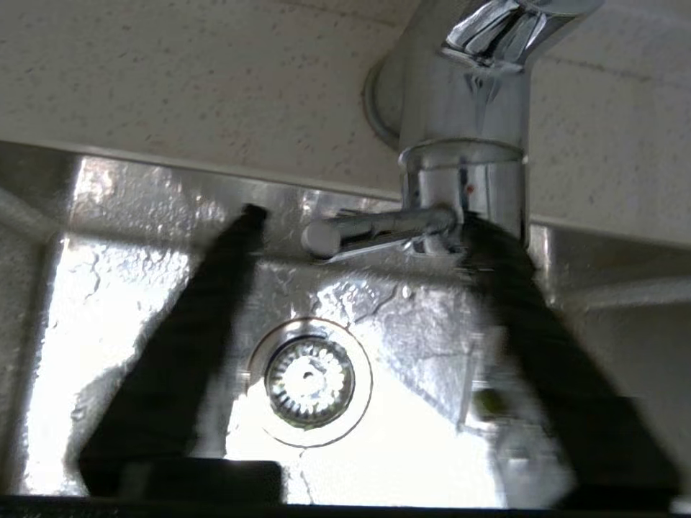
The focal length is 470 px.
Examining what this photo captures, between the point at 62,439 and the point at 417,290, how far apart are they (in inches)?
12.76

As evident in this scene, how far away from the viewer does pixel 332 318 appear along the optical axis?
42.1cm

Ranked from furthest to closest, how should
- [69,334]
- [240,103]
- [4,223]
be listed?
[69,334] > [4,223] > [240,103]

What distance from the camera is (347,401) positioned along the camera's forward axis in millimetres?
418

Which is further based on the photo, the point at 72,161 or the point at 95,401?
the point at 95,401

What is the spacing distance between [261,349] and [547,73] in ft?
0.958

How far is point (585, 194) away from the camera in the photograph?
0.252m

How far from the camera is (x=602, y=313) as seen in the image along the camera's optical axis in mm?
402

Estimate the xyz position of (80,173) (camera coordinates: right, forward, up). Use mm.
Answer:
(-137, 237, 44)

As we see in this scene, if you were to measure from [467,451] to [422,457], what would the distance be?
0.042 m

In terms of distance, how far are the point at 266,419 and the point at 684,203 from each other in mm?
329

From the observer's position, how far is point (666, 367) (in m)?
0.351

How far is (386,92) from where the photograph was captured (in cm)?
21.9

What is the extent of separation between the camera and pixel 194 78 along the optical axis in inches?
8.47

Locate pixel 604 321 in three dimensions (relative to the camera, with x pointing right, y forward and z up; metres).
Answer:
(0.210, 0.401, -0.051)

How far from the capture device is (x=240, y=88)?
0.219 metres

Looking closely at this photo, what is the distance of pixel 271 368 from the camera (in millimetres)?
408

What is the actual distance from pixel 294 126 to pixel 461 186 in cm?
10.0

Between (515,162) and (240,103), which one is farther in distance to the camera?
(240,103)

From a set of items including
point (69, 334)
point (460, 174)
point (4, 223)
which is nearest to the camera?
point (460, 174)

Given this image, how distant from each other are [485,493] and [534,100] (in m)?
0.349

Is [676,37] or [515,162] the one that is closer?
[515,162]

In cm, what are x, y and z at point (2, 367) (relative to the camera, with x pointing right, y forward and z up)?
(-25.7, 33.7, -8.1)
